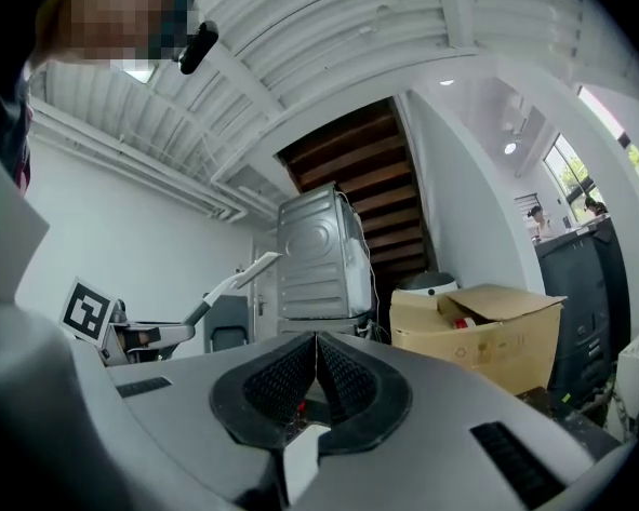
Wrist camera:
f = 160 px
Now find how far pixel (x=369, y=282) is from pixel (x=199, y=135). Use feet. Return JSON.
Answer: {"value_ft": 6.8}
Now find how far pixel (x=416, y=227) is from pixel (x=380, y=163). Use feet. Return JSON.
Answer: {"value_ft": 3.0}
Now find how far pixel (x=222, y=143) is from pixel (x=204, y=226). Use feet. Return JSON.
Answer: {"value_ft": 3.8}
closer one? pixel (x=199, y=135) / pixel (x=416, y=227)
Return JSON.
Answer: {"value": "pixel (x=199, y=135)"}
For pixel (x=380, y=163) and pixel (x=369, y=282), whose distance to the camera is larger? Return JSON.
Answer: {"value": "pixel (x=380, y=163)"}
